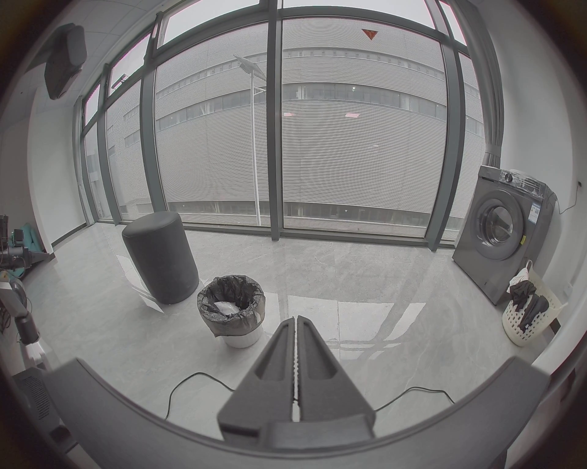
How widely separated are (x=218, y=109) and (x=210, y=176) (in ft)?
2.00

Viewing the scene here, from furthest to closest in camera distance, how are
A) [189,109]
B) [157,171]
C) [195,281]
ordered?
[157,171]
[189,109]
[195,281]

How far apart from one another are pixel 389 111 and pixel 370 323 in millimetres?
1401

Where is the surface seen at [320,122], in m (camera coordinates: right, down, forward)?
(0.210, -0.828, 1.008)

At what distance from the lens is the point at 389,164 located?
105.2 cm

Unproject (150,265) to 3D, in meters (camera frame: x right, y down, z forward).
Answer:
(-0.664, 0.144, 0.577)

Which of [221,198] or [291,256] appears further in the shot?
[221,198]

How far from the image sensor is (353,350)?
1.731 feet

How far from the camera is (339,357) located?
0.51 metres

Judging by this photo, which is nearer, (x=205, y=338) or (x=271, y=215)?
(x=205, y=338)

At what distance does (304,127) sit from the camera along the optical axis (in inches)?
41.03

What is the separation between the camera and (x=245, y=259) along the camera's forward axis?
112.2 centimetres

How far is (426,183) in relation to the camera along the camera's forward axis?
105.0cm

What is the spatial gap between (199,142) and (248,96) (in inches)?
24.24

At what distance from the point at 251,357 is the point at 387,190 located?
1.41m

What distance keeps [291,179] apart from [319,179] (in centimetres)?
21.9

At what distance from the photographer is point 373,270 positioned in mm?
976

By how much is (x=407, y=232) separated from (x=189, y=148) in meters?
2.22

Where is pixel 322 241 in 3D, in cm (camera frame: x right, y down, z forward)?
(25.5, 5.7, 134.6)

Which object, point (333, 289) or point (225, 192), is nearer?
point (333, 289)

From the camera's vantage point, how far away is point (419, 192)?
1.10m

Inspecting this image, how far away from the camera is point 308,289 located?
859mm

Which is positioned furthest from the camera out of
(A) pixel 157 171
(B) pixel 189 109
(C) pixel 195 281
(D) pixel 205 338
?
(A) pixel 157 171
